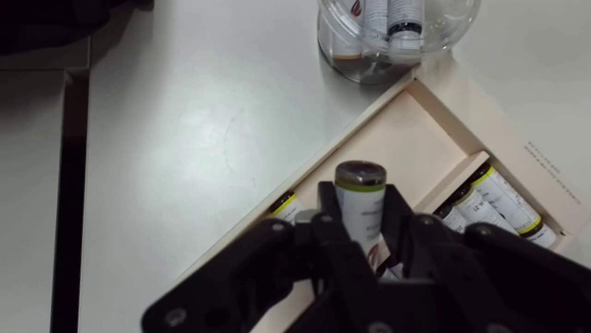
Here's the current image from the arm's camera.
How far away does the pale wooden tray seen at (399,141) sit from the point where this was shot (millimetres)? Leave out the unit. 296
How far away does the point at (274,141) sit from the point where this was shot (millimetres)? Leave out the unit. 291
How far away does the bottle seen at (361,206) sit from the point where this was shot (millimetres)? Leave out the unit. 160
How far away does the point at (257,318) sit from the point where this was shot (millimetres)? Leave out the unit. 110
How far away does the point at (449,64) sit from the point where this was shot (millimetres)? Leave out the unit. 282
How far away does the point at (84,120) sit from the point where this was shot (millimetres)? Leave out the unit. 290
